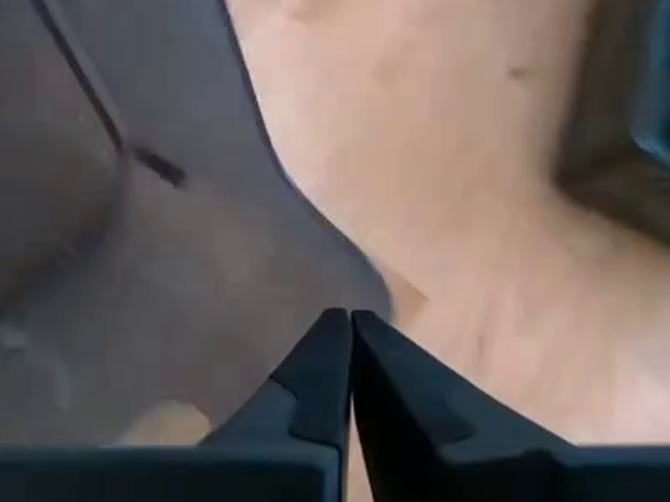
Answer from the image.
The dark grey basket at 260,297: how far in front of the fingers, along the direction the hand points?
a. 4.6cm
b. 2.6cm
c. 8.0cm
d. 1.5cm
a.
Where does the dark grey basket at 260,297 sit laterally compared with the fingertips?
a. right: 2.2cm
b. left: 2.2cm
b.
